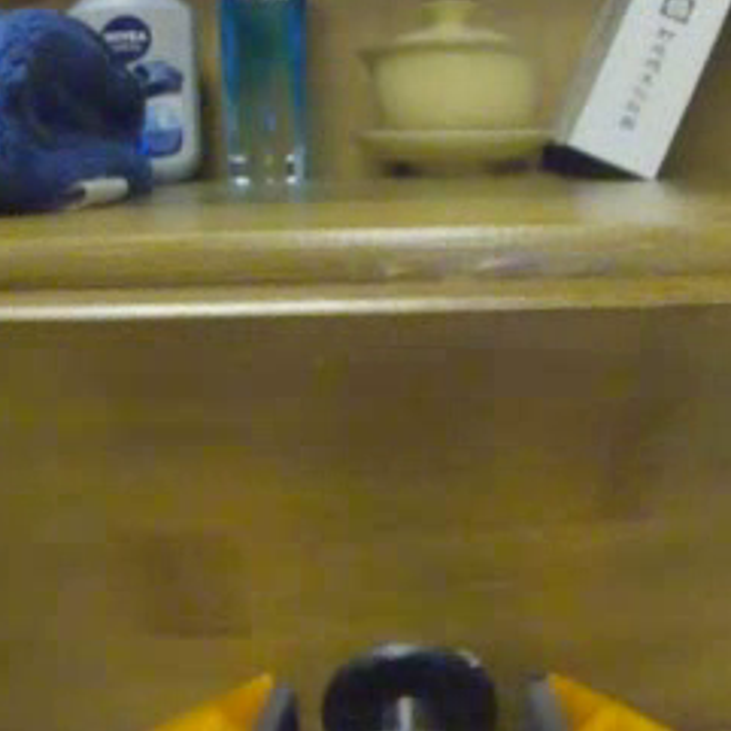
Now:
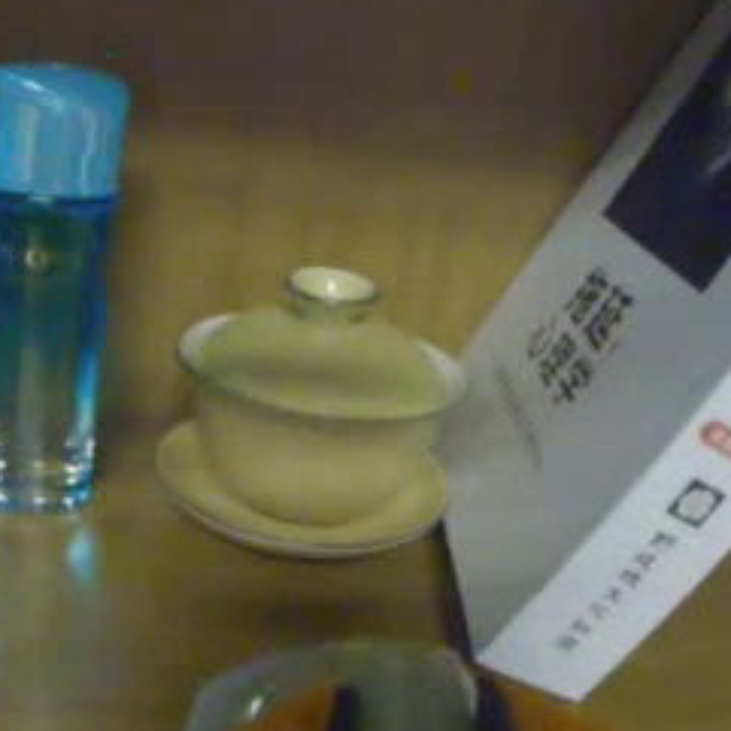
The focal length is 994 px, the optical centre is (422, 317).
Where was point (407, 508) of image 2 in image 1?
[527, 128]
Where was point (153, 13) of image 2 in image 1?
out of view
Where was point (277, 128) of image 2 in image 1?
out of view
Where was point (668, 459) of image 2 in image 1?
out of view
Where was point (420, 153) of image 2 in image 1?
out of view
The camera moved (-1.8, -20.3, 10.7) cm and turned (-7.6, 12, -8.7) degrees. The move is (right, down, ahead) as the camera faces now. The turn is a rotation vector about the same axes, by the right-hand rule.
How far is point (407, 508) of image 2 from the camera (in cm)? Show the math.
Match in image 1: (527, 128)
Lens distortion: too large to triangulate
Depth ≈ 28.0 cm
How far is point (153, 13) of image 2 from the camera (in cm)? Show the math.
Match in image 1: out of view, so can't triangulate
Depth ≈ 30.4 cm
